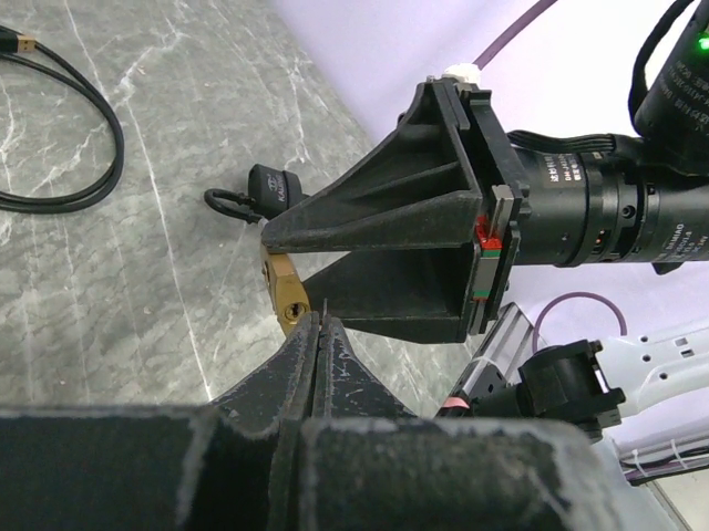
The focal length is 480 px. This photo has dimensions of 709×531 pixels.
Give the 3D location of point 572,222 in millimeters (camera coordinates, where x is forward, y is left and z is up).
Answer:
(206, -93, 18)

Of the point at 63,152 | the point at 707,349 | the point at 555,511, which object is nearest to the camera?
the point at 555,511

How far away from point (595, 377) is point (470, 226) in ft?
1.070

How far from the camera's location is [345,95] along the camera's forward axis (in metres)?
0.799

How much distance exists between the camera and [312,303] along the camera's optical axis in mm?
208

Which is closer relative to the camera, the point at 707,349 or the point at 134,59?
the point at 707,349

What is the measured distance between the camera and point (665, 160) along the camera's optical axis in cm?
19.5

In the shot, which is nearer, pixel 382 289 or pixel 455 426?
pixel 455 426

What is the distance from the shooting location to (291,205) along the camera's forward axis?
18.34 inches

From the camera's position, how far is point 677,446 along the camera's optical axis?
26.77 inches

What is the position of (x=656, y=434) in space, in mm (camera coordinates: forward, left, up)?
(701, -441, -247)

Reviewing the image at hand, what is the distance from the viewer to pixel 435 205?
0.168 m

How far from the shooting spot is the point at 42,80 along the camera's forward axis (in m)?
0.377

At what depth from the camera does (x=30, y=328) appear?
0.276 metres

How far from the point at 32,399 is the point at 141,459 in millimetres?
286

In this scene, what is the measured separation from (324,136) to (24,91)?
0.355 m

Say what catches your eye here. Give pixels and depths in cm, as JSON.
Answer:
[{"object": "black padlock", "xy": [270, 190], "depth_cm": 45.8}]

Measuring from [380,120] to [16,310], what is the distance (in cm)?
62.2
